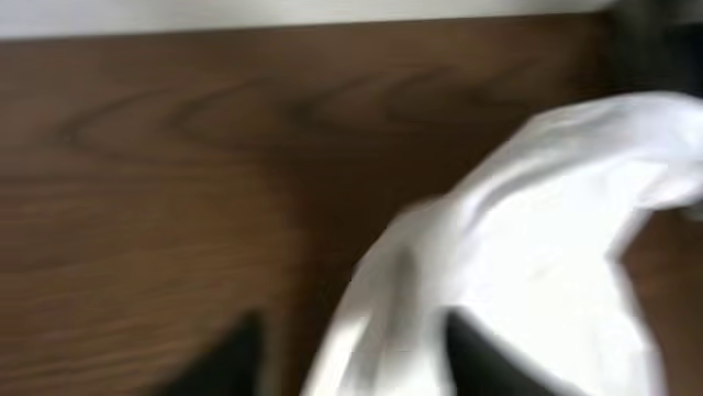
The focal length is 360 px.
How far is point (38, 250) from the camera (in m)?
0.271
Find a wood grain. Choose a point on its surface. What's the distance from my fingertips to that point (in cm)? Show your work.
Where the fingertips would meet: pixel (350, 325), depth ≈ 9.5 cm
Wood grain: pixel (218, 155), depth ≈ 32.0 cm
Forward = object depth − fingertip depth = 32.0 − 9.5 = 22.5 cm
Right of the fingertips ≈ -12.1 cm
Down from the fingertips ≈ -7.2 cm
Distance = √(forward² + right² + down²) = √(22.5² + (-12.1)² + (-7.2)²) = 26.5 cm
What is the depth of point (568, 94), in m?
0.429
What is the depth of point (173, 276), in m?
0.284
